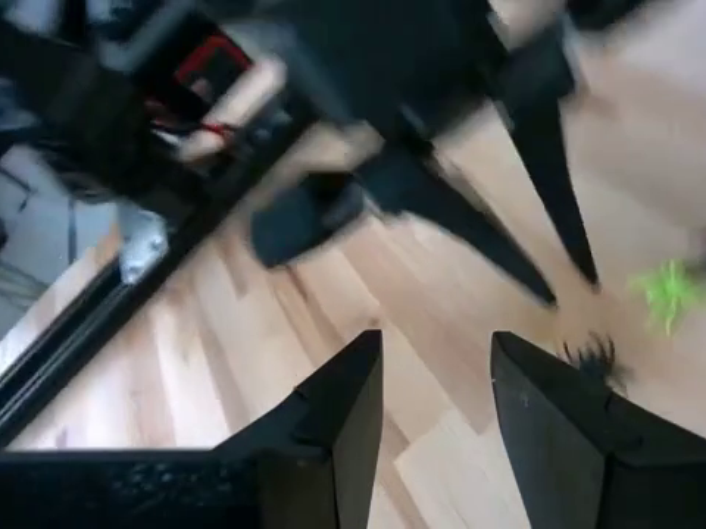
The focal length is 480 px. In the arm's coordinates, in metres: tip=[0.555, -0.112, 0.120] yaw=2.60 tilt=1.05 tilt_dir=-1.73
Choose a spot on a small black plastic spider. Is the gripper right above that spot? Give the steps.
Small black plastic spider: pixel (594, 360)
Where the gripper would land: (585, 453)
Gap right in the picture ≈ 0.012 m
Gap up in the picture ≈ 0.038 m
Picture right, in the arm's axes = (cos(yaw), sin(yaw)) = (cos(2.60), sin(2.60)) = (-0.857, 0.516)
Picture up, in the arm's axes = (-sin(yaw), cos(yaw)) = (-0.516, -0.857)
Move = gap right × picture right + gap up × picture up = 0.012 × (-0.857, 0.516) + 0.038 × (-0.516, -0.857) = (-0.030, -0.026) m
Target = tip + move = (0.555, -0.112) + (-0.030, -0.026) = (0.525, -0.138) m
Length of the move = √((-0.030)² + (-0.026)²) = 0.040 m
Lined up (within 0.02 m)? 0.040 ≥ 0.02, so no
